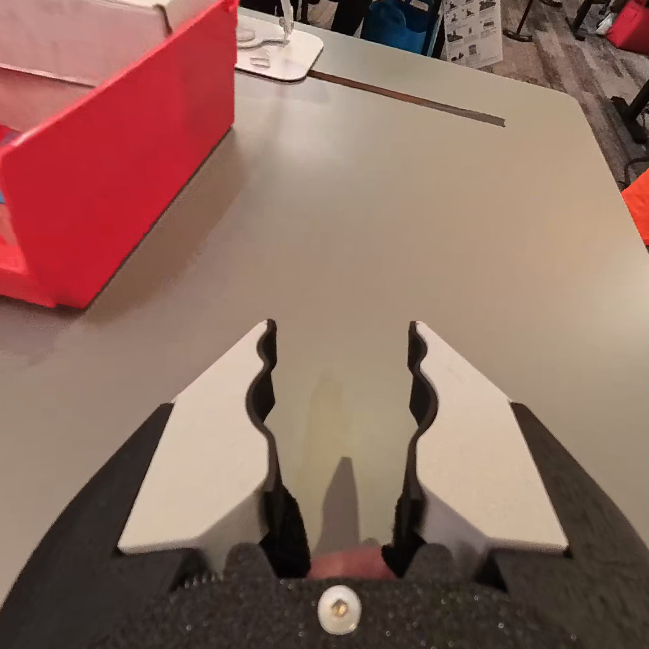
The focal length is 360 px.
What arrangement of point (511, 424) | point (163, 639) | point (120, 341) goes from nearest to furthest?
point (163, 639) → point (511, 424) → point (120, 341)

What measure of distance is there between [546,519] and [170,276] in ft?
0.86

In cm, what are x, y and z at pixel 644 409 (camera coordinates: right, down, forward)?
(22.7, 6.1, 23.9)

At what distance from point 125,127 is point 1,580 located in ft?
0.76

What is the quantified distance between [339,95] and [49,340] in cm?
42.8

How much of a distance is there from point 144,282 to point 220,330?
6.6 centimetres

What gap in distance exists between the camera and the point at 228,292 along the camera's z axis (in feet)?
0.86

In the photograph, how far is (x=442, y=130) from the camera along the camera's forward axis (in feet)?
1.51

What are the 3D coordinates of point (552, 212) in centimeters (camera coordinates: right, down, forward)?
(23.9, -11.5, 38.0)

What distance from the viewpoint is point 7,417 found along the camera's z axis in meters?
0.19

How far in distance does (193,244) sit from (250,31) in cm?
40.4

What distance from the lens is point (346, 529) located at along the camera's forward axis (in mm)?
174

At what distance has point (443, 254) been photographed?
317 mm

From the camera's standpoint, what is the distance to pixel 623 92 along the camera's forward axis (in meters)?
2.60

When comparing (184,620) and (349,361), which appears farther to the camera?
(349,361)

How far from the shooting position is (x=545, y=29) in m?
3.28

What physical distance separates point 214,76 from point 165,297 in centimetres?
19.2

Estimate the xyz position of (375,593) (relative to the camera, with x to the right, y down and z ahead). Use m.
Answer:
(0.007, 0.038, 0.047)

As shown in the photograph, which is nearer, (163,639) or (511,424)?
(163,639)

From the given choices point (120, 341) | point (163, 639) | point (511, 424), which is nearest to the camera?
point (163, 639)

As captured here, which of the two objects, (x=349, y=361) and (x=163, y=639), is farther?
(x=349, y=361)

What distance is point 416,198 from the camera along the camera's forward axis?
1.190ft

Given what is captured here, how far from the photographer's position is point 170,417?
88 millimetres
